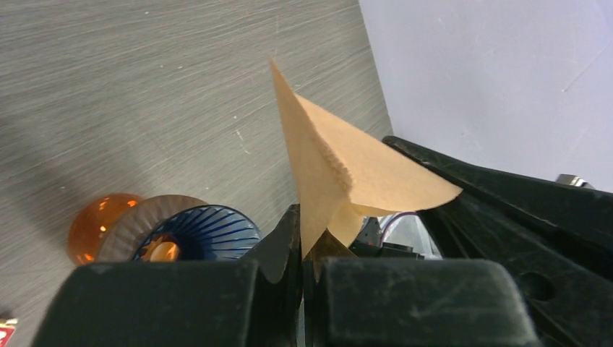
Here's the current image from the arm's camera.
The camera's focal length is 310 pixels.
Euclidean distance pixel <87, 152> to pixel <402, 61> (centimetres): 58.2
nearest pick (pixel <87, 152>, pixel <402, 61>): pixel <87, 152>
pixel <93, 66> → pixel <513, 61> length (centimetres): 61.9
pixel <279, 38>/pixel <66, 198> farther from lens: pixel <279, 38>
3D distance between pixel <66, 198> and pixel <279, 38> (centimetres): 34.9
pixel <513, 61> distance to camera (centimetres): 53.3
